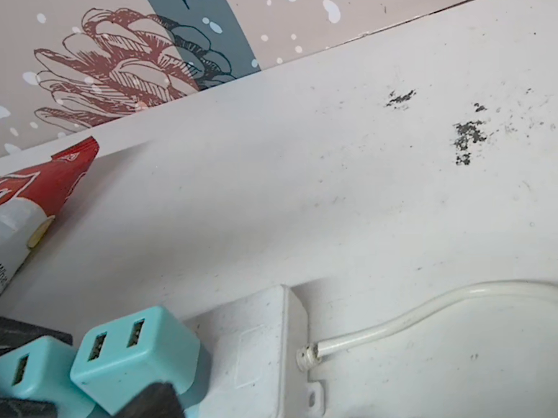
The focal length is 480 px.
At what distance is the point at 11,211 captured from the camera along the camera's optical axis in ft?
1.586

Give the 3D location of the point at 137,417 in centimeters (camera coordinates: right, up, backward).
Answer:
(-2.1, -3.2, -9.8)

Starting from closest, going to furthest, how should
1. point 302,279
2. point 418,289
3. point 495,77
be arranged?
point 418,289 → point 302,279 → point 495,77

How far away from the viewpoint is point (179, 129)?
57.0 centimetres

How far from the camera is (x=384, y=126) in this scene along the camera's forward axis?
15.81 inches

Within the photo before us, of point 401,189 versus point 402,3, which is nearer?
point 401,189

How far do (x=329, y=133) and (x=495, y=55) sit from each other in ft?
0.538

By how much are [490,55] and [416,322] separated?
0.826 feet

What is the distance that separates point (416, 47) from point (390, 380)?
32.4 centimetres

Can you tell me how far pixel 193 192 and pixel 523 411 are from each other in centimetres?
33.1

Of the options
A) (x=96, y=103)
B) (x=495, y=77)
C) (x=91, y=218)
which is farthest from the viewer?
(x=96, y=103)

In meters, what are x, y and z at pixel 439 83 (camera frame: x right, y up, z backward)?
(0.140, 0.103, -0.403)

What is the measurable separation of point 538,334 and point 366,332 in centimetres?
9.3

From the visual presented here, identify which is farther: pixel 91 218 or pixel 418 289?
pixel 91 218

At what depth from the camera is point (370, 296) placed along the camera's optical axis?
0.296 meters

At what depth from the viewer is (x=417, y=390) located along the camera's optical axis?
9.69 inches

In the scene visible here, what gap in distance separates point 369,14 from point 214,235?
313mm

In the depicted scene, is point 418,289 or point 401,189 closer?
point 418,289

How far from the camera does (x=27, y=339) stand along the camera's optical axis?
10.79 inches

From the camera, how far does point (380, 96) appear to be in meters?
0.433

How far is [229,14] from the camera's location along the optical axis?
0.598 meters

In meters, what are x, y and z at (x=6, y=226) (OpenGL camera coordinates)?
(-0.209, -0.007, -0.478)

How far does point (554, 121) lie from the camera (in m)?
0.307
